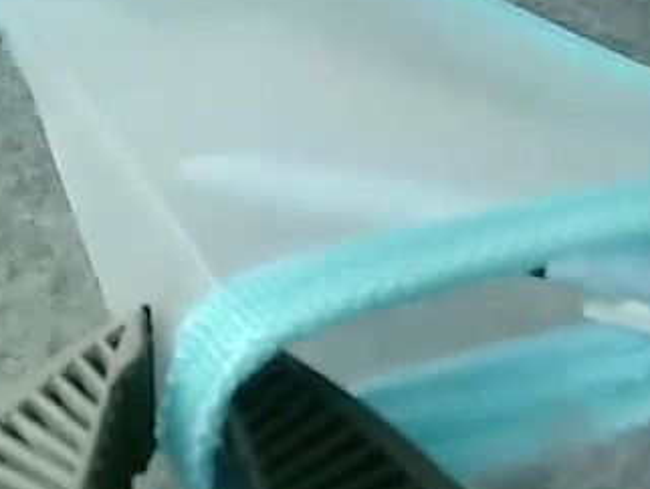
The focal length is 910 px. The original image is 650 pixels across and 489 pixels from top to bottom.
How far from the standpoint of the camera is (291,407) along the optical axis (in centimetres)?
10.8

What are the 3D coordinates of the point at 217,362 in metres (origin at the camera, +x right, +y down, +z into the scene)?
(-0.013, 0.014, 0.110)

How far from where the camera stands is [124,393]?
110 mm

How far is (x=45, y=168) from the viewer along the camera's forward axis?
9.35 inches

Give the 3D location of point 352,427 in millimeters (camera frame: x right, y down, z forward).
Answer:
(3, 20, 103)

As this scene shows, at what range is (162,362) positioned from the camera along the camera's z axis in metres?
0.12

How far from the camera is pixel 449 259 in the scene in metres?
0.11

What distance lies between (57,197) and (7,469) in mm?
148

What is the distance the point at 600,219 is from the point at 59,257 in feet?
0.48

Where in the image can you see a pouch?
(382, 100)

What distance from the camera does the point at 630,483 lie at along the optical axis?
0.20m

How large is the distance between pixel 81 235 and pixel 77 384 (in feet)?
0.34

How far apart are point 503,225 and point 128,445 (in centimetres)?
5.3

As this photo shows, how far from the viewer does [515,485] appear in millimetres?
197

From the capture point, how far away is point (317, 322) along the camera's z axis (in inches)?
4.29
